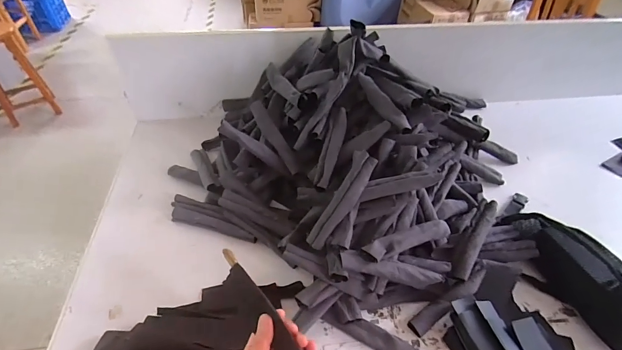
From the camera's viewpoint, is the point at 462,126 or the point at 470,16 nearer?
the point at 462,126

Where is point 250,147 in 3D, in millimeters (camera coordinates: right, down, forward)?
(-120, -53, 646)

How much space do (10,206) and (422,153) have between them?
1992mm

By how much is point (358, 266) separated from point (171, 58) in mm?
726

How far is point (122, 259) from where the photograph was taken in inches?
25.07

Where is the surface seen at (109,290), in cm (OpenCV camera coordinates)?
(-36.5, 20.9, 58.5)

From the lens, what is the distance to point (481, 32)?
1955 mm

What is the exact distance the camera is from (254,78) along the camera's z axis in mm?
906

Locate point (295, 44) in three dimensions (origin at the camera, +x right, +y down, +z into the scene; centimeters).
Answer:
(-4.0, -33.7, 84.7)

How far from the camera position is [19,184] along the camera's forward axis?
1.716m

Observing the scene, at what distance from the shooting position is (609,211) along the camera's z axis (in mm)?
953

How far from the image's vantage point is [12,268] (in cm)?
141.2

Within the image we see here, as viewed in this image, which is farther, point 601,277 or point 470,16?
point 470,16

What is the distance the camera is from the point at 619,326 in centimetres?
55.8

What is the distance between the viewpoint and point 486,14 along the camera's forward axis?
2262mm

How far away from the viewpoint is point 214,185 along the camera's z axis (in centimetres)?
70.2

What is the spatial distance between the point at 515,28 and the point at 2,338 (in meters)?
2.795

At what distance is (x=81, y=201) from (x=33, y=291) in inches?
19.34

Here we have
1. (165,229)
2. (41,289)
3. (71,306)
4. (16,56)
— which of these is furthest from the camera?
(16,56)

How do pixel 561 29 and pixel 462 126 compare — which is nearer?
pixel 462 126

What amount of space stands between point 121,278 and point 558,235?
82.9 centimetres

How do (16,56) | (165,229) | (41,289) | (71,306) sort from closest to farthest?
(71,306) < (165,229) < (41,289) < (16,56)

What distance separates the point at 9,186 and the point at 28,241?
41.9cm
